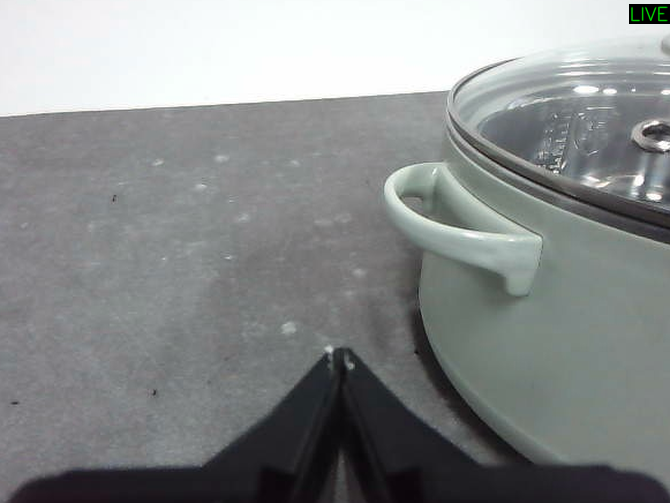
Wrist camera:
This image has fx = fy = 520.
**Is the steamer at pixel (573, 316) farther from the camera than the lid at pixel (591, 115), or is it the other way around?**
the lid

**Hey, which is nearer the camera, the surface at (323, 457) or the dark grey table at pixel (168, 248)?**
the surface at (323, 457)

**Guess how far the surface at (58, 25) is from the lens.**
64.5 centimeters

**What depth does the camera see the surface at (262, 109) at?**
70.0 centimeters

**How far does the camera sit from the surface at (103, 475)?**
5.7 centimeters

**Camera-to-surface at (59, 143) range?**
60.7 centimeters

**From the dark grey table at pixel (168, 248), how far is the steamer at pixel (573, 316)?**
31.2 centimeters

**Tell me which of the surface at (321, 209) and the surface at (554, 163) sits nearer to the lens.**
the surface at (554, 163)

